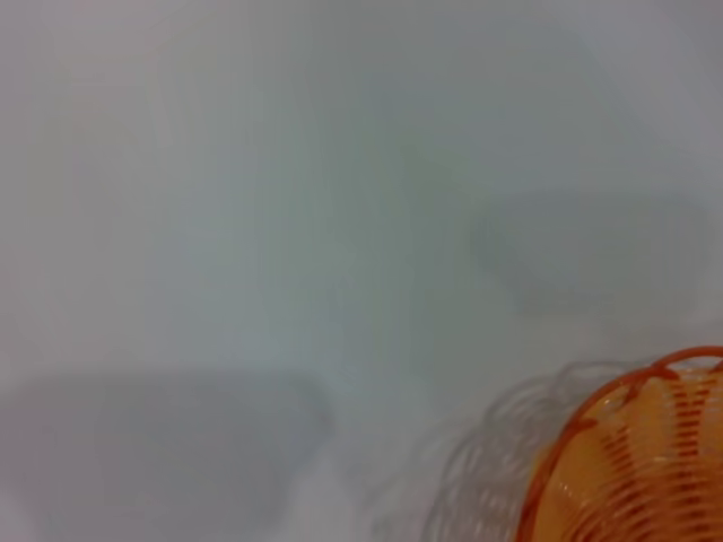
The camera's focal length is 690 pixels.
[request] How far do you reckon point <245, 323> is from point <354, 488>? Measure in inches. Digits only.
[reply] 2.7
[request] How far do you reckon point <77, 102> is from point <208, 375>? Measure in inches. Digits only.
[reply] 4.9
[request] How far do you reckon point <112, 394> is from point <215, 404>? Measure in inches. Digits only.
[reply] 1.3
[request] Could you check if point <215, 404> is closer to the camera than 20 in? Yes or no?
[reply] yes
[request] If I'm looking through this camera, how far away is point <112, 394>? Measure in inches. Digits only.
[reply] 8.9
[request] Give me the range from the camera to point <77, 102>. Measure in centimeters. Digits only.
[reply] 27.3
